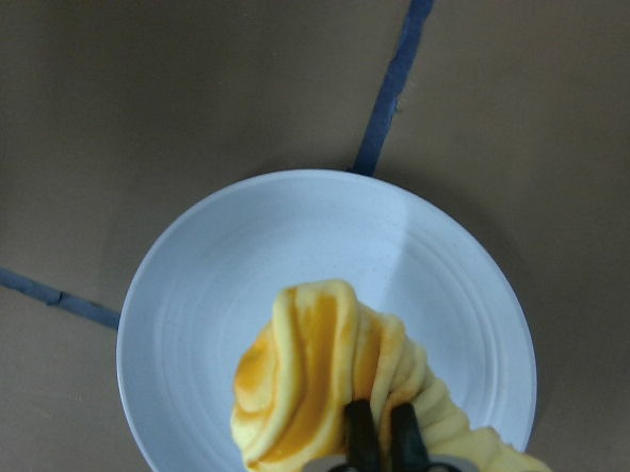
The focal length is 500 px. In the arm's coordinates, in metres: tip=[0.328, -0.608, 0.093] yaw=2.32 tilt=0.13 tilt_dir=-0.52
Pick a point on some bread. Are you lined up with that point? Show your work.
Bread: pixel (320, 385)
Where the gripper would land: (391, 344)
Error right in the picture ≈ -0.016 m
Error up in the picture ≈ 0.022 m (measured parallel to the ground, though from here the point appears below the landing spot)
Picture right, in the arm's axes = (cos(yaw), sin(yaw)) = (cos(2.32), sin(2.32)) = (-0.681, 0.732)
Picture up, in the arm's axes = (-sin(yaw), cos(yaw)) = (-0.732, -0.681)
Move = error right * picture right + error up * picture up = -0.016 * (-0.681, 0.732) + 0.022 * (-0.732, -0.681) = (-0.005, -0.027) m
Target = tip + move = (0.328, -0.608) + (-0.005, -0.027) = (0.323, -0.635) m
Distance to move = sqrt((-0.005)^2 + (-0.027)^2) = 0.027 m
Lined up (within 0.02 m)? 0.027 >= 0.02, so no
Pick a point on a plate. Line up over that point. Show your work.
Plate: pixel (203, 309)
Where the gripper would land: (391, 344)
Error right in the picture ≈ -0.096 m
Error up in the picture ≈ 0.020 m
Picture right, in the arm's axes = (cos(yaw), sin(yaw)) = (cos(2.32), sin(2.32)) = (-0.681, 0.732)
Picture up, in the arm's axes = (-sin(yaw), cos(yaw)) = (-0.732, -0.681)
Move = error right * picture right + error up * picture up = -0.096 * (-0.681, 0.732) + 0.020 * (-0.732, -0.681) = (0.051, -0.084) m
Target = tip + move = (0.328, -0.608) + (0.051, -0.084) = (0.379, -0.692) m
Distance to move = sqrt(0.051^2 + (-0.084)^2) = 0.098 m
Lined up before the move (within 0.02 m)? 0.098 >= 0.02, so no
